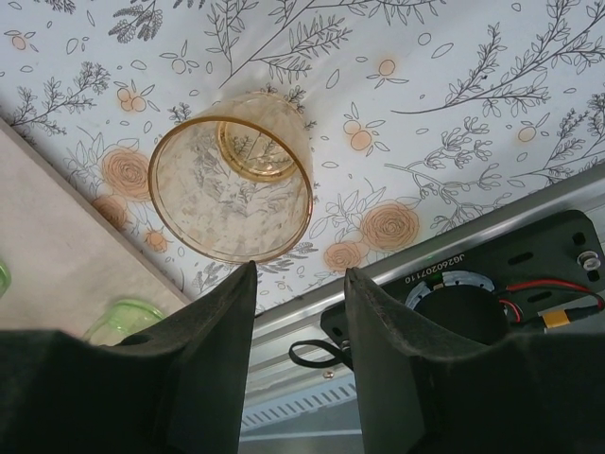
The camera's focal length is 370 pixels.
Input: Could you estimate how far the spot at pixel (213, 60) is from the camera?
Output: 206 mm.
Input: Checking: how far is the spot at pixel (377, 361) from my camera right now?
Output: 80 mm.
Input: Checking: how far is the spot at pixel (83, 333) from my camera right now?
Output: 350 mm.
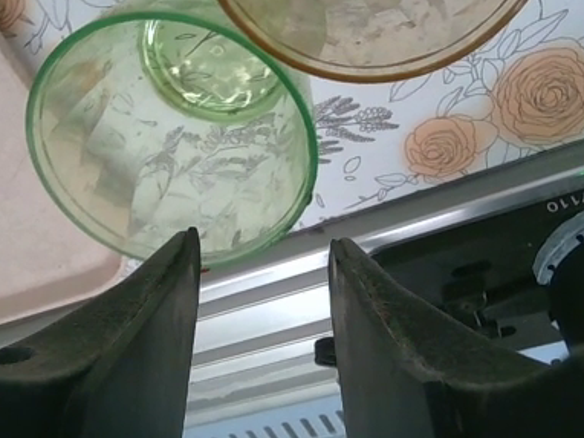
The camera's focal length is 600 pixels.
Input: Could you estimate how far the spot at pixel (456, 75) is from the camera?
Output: 211 mm.
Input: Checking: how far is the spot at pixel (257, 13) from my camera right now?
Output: 133 mm.
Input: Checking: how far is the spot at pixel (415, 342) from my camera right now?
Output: 84 mm.
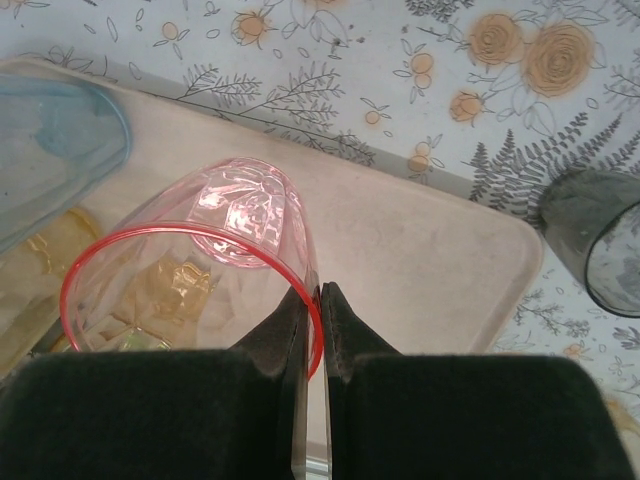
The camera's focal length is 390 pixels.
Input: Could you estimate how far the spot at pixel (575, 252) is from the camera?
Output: 209 mm.
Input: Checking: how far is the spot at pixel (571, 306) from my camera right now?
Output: 301 mm.
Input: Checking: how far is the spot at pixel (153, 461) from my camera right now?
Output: 30 mm.
